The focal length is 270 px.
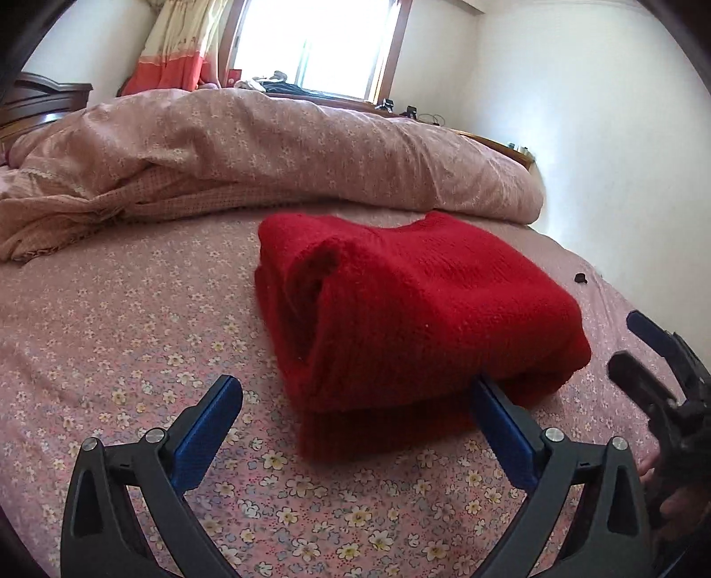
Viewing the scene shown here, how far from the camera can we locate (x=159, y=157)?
22.6 centimetres

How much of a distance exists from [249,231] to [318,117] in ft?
0.622

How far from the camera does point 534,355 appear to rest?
0.114 meters

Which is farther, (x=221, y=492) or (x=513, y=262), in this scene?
(x=513, y=262)

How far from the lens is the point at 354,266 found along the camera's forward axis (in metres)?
0.083

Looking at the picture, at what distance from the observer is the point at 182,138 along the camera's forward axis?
24.2cm

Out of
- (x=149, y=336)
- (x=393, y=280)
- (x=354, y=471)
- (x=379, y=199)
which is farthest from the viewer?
(x=379, y=199)

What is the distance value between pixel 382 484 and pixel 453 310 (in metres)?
0.092

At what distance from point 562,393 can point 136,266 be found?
1.362 ft

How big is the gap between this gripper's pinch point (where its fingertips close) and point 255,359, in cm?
7.2

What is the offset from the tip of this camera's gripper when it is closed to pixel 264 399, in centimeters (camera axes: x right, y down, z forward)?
(-5.1, 2.3, 1.1)

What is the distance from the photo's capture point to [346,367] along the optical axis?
79 millimetres

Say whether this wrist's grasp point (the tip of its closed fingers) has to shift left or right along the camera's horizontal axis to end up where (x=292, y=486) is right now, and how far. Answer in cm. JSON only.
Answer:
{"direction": "left", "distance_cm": 3.0}

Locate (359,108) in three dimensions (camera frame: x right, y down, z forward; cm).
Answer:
(3.1, -157.6, 187.1)

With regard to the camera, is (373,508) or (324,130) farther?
(324,130)

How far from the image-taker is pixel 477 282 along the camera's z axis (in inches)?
5.36

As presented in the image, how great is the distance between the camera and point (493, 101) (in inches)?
68.22

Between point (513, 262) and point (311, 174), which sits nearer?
point (513, 262)

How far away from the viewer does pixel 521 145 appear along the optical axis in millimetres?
1584

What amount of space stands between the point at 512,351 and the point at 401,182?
38.3 cm

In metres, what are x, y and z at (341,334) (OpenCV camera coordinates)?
(-0.004, 0.010, 0.077)

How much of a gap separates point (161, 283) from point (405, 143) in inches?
16.05

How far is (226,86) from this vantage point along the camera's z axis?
5.125ft

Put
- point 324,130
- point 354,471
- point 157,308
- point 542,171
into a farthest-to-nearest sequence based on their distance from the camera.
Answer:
point 542,171, point 324,130, point 157,308, point 354,471

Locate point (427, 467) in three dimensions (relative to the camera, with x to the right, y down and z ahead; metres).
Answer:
(0.039, 0.091, 0.123)

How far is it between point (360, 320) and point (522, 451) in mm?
64

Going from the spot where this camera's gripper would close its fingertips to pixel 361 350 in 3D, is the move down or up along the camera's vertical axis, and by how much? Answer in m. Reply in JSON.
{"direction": "up", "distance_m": 0.020}
